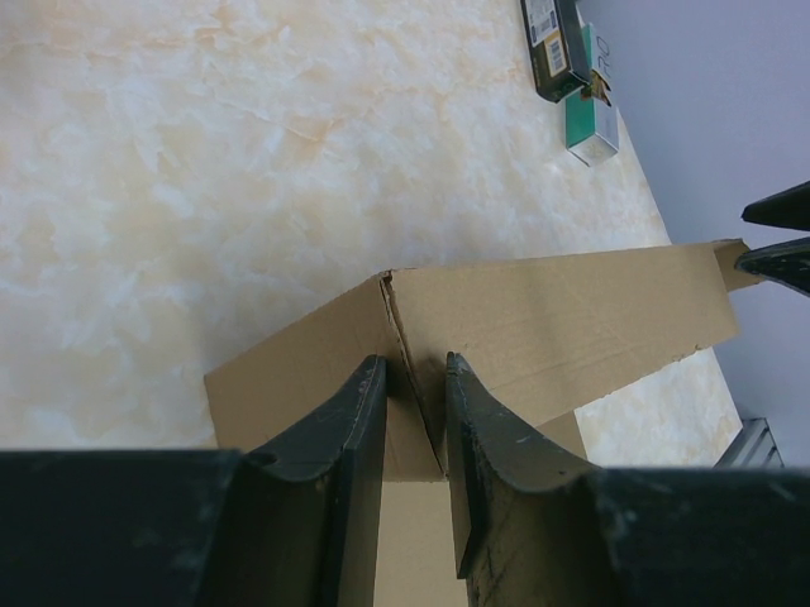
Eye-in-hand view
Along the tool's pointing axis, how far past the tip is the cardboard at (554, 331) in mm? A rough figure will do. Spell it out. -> Thirty-two millimetres
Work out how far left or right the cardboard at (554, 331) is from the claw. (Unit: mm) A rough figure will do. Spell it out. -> Right fifty-three millimetres
